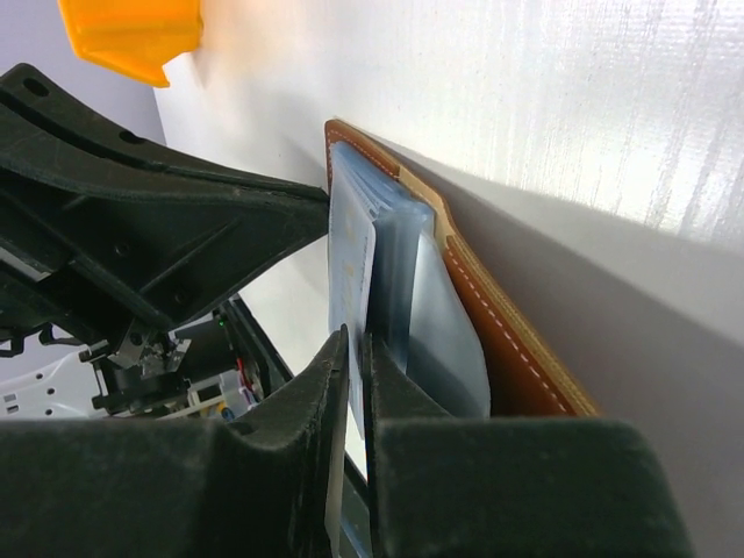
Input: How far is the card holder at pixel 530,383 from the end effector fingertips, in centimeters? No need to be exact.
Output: 7 cm, roughly.
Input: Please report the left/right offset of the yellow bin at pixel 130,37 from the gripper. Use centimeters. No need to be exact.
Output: About 15 cm left, I think.
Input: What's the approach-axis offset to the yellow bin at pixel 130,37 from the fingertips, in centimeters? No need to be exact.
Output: Something like 22 cm.
